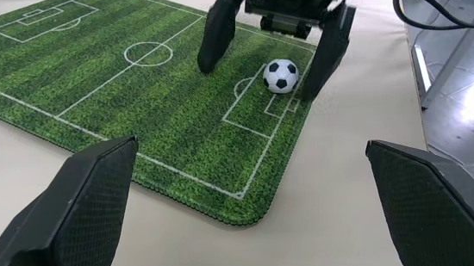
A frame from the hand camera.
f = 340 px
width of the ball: 2.4 cm
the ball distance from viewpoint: 22.7 cm
